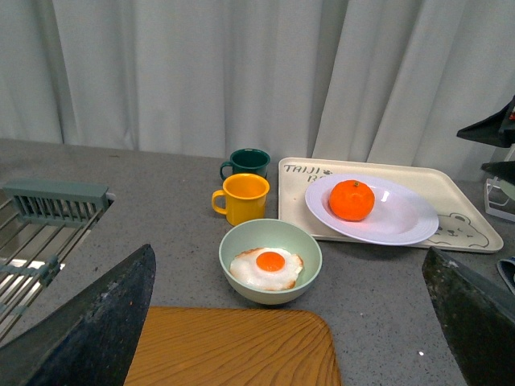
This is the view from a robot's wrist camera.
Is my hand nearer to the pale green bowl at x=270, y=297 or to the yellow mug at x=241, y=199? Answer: The pale green bowl.
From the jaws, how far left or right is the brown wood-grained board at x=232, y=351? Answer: 36 mm to the left.
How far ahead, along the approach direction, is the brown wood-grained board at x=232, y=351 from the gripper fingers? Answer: 139 mm.
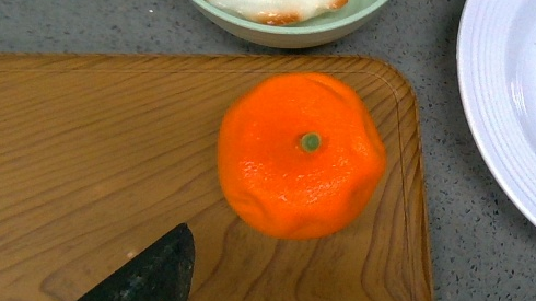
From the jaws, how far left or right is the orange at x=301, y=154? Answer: 22 mm to the left.
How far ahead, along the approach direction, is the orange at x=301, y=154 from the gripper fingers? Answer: 71 mm.
